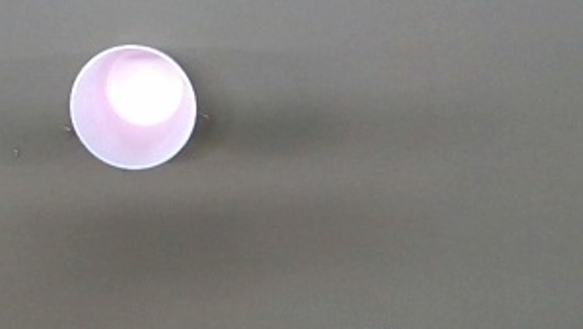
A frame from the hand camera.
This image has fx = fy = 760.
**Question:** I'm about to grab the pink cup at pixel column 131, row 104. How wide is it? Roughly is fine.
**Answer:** Approx. 9 centimeters

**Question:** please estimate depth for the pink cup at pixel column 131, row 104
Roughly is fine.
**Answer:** Approx. 53 centimeters

